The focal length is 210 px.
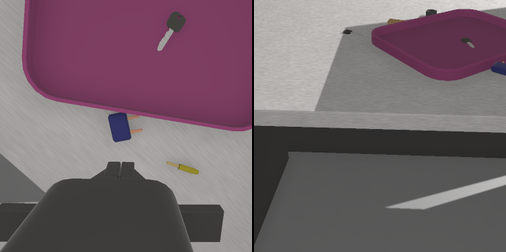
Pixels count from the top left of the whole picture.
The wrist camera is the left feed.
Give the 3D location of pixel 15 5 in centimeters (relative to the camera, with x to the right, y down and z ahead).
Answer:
(-13.5, -14.8, 26.3)

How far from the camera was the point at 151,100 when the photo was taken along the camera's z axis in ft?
0.885

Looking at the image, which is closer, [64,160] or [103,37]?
[103,37]

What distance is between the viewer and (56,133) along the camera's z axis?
0.955 feet

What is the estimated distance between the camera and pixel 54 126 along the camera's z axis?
0.949 ft

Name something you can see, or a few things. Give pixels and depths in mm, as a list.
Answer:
- plug (121, 126): 269 mm
- key (173, 27): 248 mm
- tray (176, 79): 262 mm

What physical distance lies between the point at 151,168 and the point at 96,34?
19.1 centimetres

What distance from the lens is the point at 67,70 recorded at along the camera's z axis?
0.270m

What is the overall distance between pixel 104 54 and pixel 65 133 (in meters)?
0.118

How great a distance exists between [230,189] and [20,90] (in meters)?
0.323

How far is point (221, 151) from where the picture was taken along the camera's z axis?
27.9 cm

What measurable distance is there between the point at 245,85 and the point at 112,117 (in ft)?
0.582

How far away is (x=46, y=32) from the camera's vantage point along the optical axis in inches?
10.37

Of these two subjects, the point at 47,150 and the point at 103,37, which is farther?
the point at 47,150

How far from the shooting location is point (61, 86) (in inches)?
10.82

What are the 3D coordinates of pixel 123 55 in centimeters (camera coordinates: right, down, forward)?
(-0.3, -8.9, 26.2)

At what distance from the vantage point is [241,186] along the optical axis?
0.287 m
